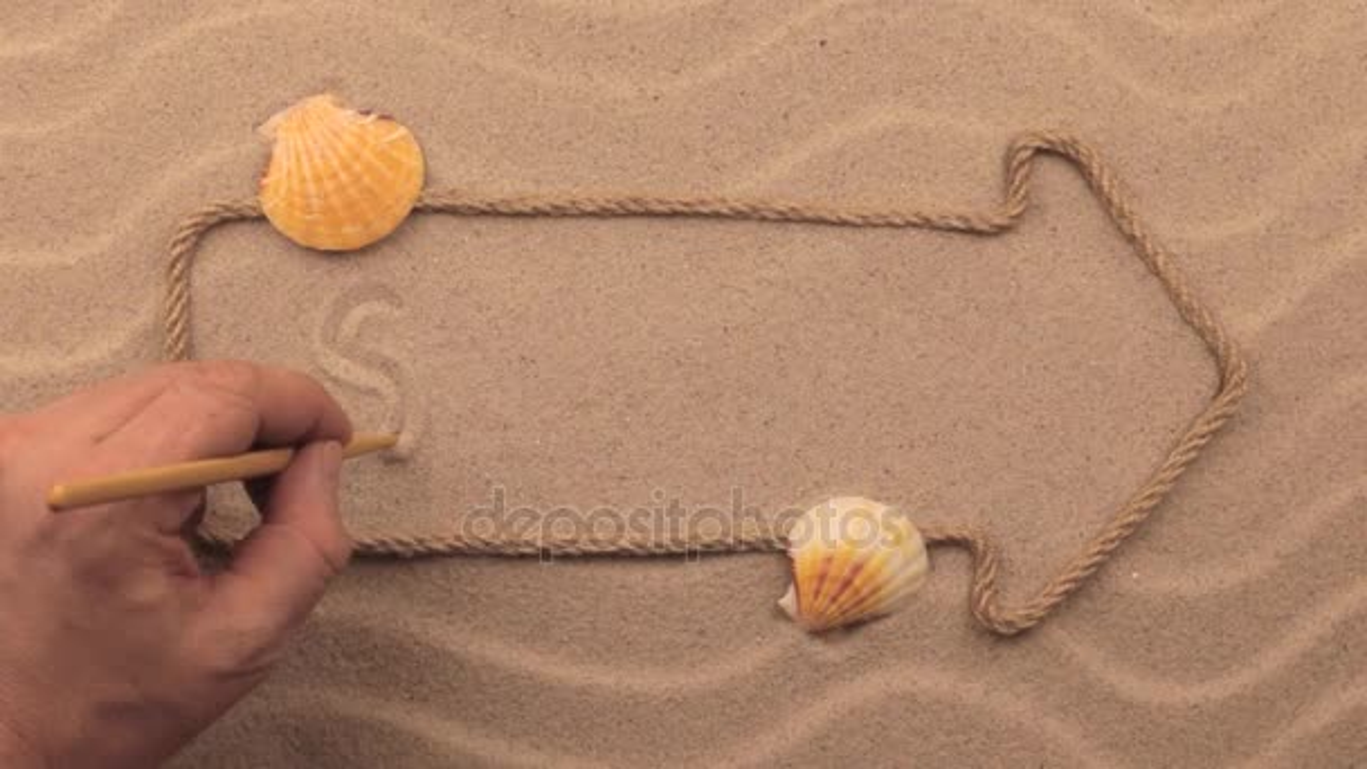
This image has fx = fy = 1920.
From where this photo was taken, how far away is the point at (524, 95)?
[A] 3800 mm
[B] 365 mm
[C] 797 mm
[D] 1741 mm
[C]
How far back from the lens is the wooden stick at (192, 473)?
[A] 1248 mm
[B] 630 mm
[C] 2471 mm
[B]
Estimate how far from the lens the scallop shell at (338, 174) is.
[A] 3535 mm
[B] 770 mm
[C] 1649 mm
[B]
